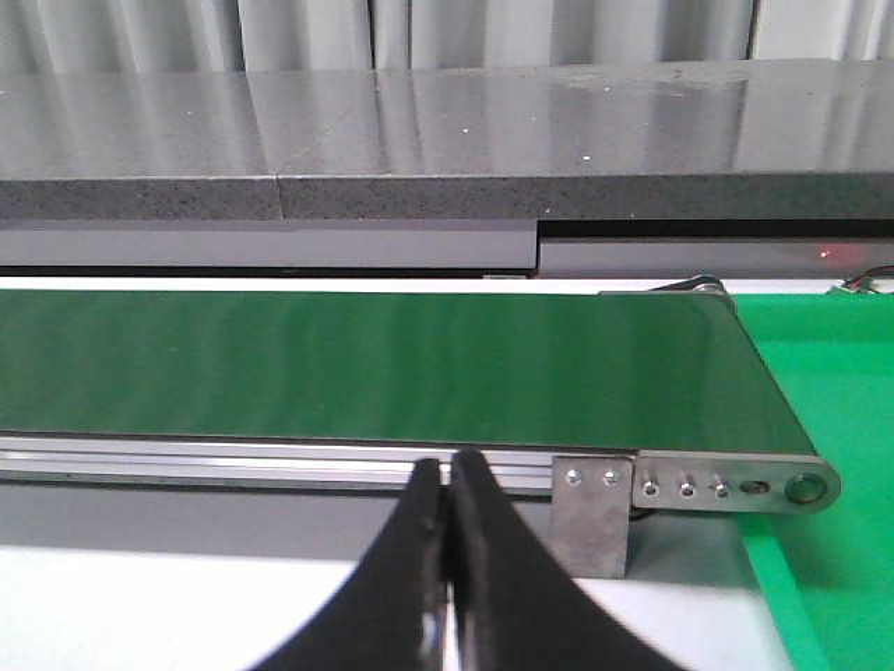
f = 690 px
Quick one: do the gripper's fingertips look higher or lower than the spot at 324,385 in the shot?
lower

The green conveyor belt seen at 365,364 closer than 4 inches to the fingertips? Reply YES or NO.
NO

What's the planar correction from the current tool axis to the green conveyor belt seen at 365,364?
left 1.8 inches, down 3.0 inches

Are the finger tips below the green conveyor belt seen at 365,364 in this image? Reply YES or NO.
YES

